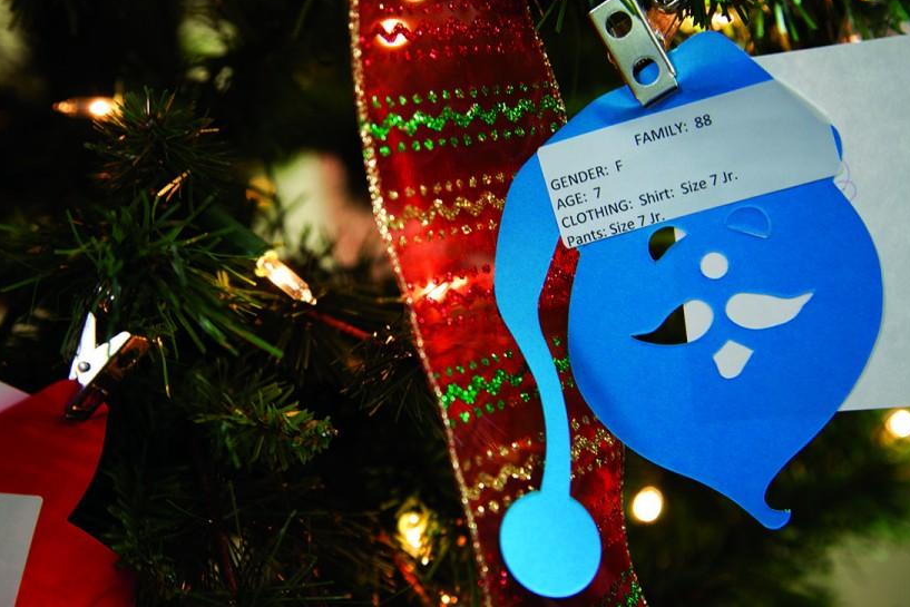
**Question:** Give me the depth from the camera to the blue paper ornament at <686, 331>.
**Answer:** about 27.8 centimetres

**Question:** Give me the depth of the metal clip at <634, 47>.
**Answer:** about 27.0 centimetres

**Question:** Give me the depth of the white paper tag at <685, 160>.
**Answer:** about 27.0 centimetres

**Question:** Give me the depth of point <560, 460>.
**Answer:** about 26.2 centimetres

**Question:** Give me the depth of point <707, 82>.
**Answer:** about 26.9 centimetres

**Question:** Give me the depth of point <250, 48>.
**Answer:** about 40.0 centimetres

